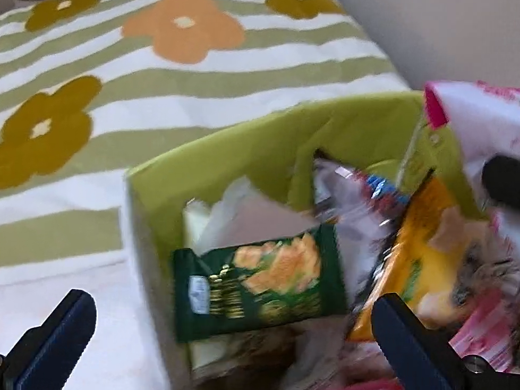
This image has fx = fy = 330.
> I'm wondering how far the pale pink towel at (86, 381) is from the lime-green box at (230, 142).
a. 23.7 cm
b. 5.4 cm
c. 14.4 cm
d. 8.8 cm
a.
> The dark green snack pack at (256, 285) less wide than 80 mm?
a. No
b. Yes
b.
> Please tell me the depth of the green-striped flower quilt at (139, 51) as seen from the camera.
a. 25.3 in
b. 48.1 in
a.
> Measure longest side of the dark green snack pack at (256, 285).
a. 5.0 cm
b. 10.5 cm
b.
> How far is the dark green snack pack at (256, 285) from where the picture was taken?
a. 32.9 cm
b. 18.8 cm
b.
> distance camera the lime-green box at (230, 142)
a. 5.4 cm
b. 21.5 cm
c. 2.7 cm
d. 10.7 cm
b.
